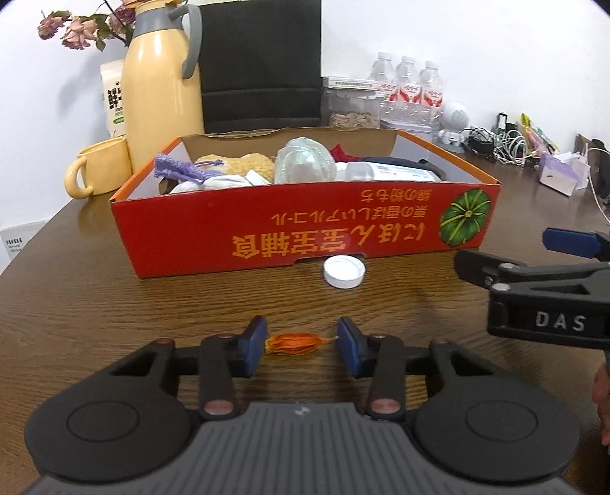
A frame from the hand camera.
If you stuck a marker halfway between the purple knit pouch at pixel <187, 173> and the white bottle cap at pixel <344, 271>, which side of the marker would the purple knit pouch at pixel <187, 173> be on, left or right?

Left.

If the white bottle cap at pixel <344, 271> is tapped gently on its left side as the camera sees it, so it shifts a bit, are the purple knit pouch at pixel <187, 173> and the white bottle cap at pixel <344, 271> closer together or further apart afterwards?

Further apart.

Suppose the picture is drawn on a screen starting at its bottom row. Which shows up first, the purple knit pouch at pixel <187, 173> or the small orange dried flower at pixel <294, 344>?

The small orange dried flower.

